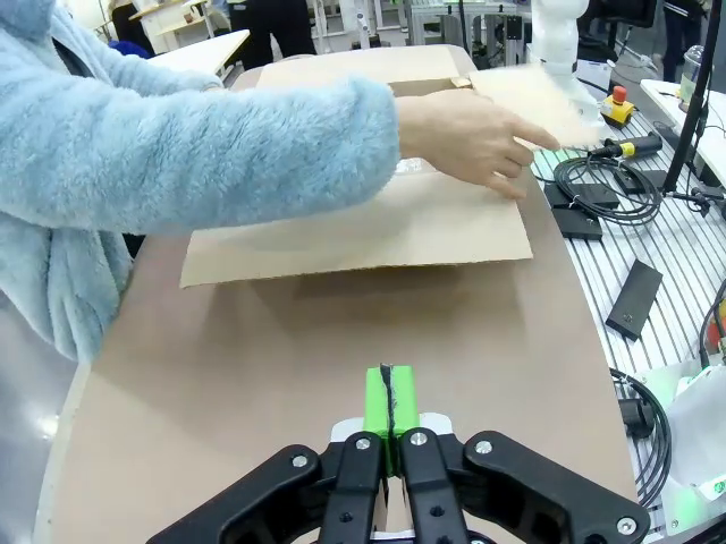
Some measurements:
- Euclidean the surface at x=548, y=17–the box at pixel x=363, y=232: 71.8 centimetres
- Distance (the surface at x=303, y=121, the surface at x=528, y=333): 29.5 centimetres
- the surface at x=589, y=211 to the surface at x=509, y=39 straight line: 193.7 centimetres
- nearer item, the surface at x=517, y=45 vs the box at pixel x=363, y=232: the box at pixel x=363, y=232
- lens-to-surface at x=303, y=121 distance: 29.0 centimetres
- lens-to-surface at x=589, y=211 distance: 66.8 centimetres
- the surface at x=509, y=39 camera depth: 203.5 centimetres
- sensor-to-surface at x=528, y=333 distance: 39.4 centimetres
